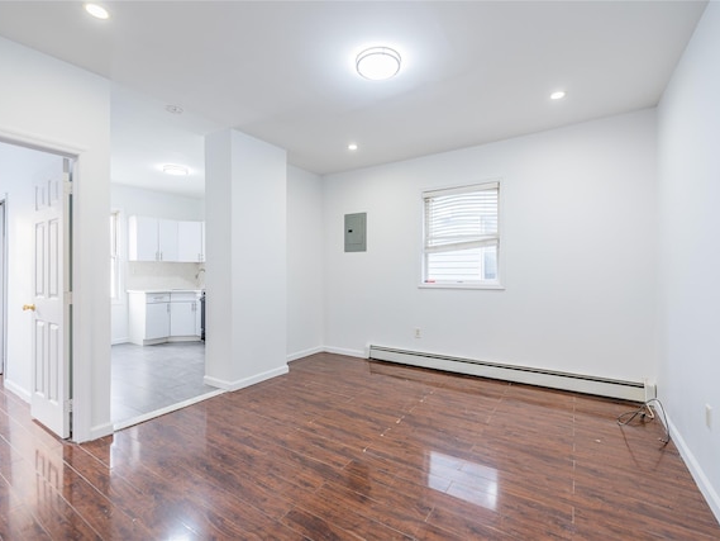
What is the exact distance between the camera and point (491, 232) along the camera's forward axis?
405 cm

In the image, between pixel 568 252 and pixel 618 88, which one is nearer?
pixel 618 88

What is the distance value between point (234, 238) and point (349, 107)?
175cm

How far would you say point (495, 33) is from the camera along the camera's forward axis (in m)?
2.13

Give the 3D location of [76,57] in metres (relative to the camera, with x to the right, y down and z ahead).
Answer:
(-1.95, -1.47, 2.39)

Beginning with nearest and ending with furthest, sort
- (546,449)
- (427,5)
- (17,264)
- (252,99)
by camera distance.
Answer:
(427,5) < (546,449) < (252,99) < (17,264)

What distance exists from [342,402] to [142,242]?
491cm

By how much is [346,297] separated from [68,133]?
3.53 m

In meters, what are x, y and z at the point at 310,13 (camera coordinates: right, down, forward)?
(-0.28, -1.48, 1.97)

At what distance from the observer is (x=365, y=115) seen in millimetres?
3277

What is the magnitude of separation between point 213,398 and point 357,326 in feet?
7.26

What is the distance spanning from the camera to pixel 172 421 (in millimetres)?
2876

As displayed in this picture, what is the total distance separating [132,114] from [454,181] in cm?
349

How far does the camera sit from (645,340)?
3144 millimetres

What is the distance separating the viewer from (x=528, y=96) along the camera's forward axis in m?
2.91

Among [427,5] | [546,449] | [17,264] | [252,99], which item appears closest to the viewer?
[427,5]

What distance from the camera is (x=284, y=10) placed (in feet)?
6.42

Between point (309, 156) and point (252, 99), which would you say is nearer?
point (252, 99)

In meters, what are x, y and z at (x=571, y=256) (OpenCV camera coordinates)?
(2.19, -0.14, 3.50)

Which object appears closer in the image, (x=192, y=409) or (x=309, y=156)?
(x=192, y=409)

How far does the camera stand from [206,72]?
260cm

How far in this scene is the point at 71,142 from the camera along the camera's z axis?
2.44m

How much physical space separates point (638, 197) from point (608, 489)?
2620mm
